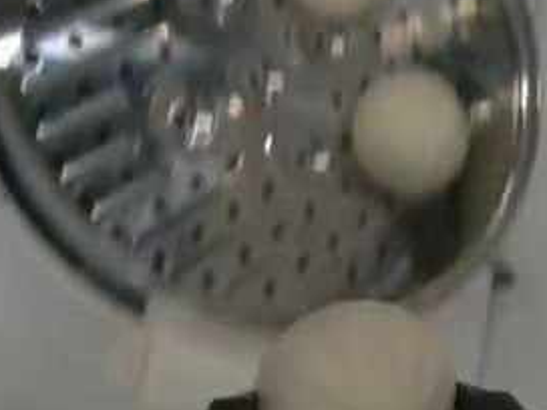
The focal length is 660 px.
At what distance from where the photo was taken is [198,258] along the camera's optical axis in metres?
0.36

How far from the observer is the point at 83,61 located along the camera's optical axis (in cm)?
35.2

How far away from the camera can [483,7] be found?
0.41 m

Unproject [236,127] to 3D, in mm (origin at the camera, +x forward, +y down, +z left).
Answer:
(377, -42, 20)

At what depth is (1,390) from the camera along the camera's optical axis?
17.22 inches

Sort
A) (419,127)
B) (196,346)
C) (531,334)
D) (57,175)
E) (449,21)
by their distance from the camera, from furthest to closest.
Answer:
(531,334) > (449,21) > (419,127) > (57,175) > (196,346)

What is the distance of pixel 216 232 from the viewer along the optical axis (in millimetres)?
362

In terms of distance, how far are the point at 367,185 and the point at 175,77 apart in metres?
0.13

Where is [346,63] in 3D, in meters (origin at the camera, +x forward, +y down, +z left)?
(0.407, -0.085, -0.046)

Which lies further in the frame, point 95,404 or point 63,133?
point 95,404

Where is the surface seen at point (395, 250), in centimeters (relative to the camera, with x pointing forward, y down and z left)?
(39.4, 2.7, -7.4)

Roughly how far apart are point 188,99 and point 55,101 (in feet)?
0.22

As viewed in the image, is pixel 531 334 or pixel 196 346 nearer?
pixel 196 346

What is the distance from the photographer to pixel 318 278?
380mm

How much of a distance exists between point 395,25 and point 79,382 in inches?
12.46

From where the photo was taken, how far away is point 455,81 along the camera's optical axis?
0.41 metres

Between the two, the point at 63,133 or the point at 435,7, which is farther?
the point at 435,7

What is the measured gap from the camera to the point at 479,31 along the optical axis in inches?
16.12

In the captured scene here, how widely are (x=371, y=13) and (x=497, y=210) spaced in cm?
15.0

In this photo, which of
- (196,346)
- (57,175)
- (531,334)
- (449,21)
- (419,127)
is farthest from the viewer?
(531,334)

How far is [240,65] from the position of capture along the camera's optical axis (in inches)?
15.16

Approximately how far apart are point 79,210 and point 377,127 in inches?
6.55

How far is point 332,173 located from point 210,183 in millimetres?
74
